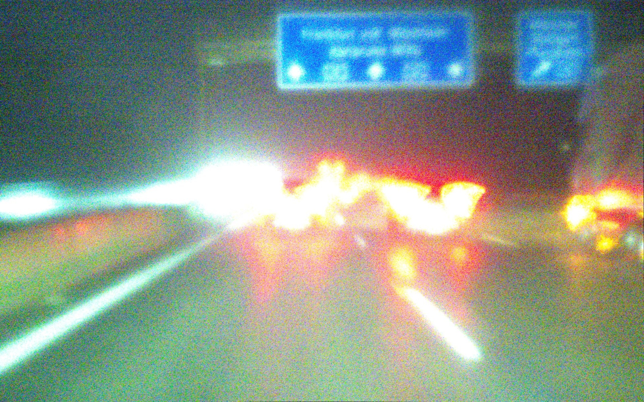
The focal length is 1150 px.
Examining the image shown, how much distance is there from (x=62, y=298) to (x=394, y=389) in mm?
6981

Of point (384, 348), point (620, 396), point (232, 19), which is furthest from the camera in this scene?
point (232, 19)

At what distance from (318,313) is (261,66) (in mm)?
41314

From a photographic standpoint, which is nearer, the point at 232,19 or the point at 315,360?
the point at 315,360

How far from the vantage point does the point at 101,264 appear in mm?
18931

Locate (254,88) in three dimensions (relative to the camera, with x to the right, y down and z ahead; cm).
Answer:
(-307, -505, 5384)

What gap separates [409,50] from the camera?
53818 mm

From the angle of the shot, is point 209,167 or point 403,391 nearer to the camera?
point 403,391

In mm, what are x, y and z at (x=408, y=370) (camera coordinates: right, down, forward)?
(701, 1368, 9101)

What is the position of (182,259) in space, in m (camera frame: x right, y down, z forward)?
(-2.64, 1.20, 22.19)

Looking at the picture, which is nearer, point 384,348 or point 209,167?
point 384,348

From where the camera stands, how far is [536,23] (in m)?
53.9

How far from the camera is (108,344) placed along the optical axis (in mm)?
10660

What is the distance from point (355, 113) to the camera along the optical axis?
5395cm

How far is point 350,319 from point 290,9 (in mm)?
41961

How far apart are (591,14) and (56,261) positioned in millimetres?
41978

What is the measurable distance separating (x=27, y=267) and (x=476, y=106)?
4122 cm

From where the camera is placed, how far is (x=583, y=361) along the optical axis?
32.3 ft

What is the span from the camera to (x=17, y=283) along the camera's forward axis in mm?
13842

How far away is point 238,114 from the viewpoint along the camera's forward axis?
53889mm

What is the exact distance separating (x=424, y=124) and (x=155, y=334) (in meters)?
43.6

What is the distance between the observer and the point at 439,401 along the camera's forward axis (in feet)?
26.3

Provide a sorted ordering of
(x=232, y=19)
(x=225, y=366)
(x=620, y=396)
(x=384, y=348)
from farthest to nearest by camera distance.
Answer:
(x=232, y=19), (x=384, y=348), (x=225, y=366), (x=620, y=396)
